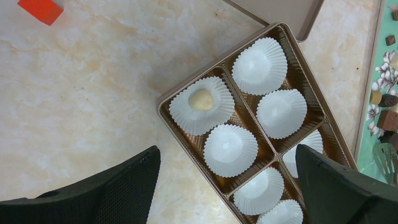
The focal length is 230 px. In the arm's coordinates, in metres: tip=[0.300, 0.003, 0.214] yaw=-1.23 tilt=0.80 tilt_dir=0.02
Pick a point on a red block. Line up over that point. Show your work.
Red block: pixel (40, 6)
Going straight down, the gripper lands at: (187, 119)
Gap right in the image ~ -0.156 m
Gap up in the image ~ 0.129 m
Image right, in the arm's axes = (cos(yaw), sin(yaw)) = (cos(-1.23), sin(-1.23)) = (0.334, -0.942)
Image up, in the arm's axes = (-sin(yaw), cos(yaw)) = (0.942, 0.334)
Move = gap right * image right + gap up * image up = -0.156 * (0.334, -0.942) + 0.129 * (0.942, 0.334) = (0.069, 0.190) m
Target = tip + move = (0.300, 0.003) + (0.069, 0.190) = (0.369, 0.193) m
Length of the move = sqrt(0.069**2 + 0.190**2) = 0.202 m
Lined up to begin with (within 0.02 m)? 0.202 >= 0.02, so no
